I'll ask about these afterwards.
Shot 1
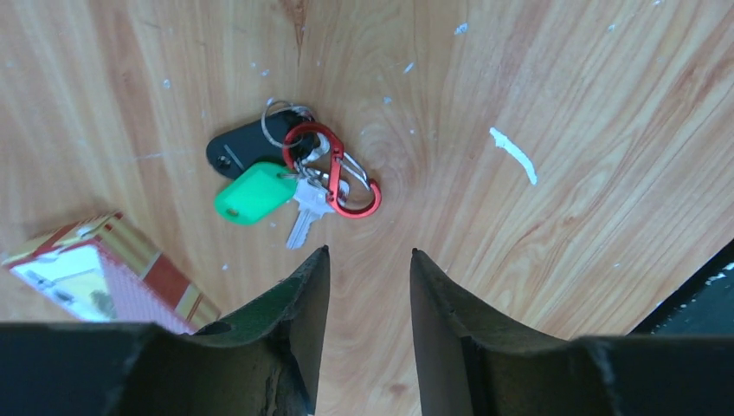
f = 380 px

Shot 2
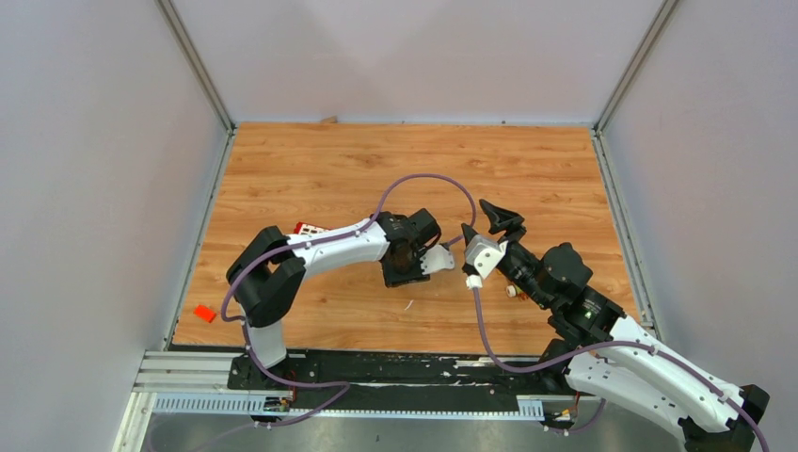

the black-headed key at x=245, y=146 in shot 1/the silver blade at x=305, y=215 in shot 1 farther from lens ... The silver blade
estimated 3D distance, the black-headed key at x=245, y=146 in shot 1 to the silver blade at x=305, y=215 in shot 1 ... 0.043 meters
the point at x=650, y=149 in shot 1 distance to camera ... 0.144 meters
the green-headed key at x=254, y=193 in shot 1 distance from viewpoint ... 0.164 meters
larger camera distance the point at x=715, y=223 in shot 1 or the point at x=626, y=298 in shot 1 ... The point at x=626, y=298 in shot 1
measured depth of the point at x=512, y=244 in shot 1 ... 0.181 meters
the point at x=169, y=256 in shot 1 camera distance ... 0.207 meters
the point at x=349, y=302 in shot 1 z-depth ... 0.219 meters
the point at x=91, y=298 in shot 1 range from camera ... 0.204 meters
